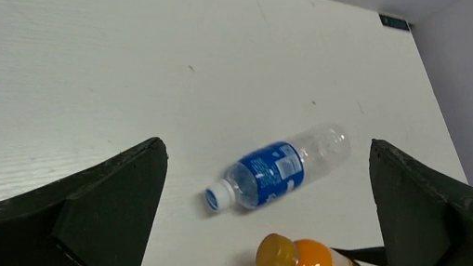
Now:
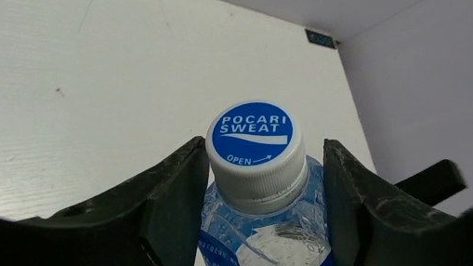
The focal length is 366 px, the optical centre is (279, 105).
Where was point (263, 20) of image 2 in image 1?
[340, 8]
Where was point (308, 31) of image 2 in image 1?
[381, 15]
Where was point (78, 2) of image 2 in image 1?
[198, 1]
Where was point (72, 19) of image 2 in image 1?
[196, 15]
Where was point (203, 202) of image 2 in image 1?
on the gripper
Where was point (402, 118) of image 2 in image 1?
out of view
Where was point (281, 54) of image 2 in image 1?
[357, 37]
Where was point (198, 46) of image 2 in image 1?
[287, 33]
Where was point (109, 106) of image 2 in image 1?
[225, 80]
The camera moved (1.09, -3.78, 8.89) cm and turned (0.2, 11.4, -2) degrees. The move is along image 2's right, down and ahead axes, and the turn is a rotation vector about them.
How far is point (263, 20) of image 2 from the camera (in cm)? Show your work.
Same point in image 1: (340, 8)
Lens distortion: small
Without the rotation = (340, 8) rotated by (-0.2, -11.4, 2) degrees = (270, 12)
Shift in y = 12 - 20 = -8 px, too small to triangulate
Estimated depth ~ 64.7 cm
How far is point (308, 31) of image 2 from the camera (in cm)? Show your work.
Same point in image 1: (381, 15)
Lens distortion: small
Without the rotation = (381, 15) rotated by (-0.2, -11.4, 2) degrees = (309, 22)
Shift in y = 22 - 31 = -9 px, too small to triangulate
Estimated depth ~ 75.6 cm
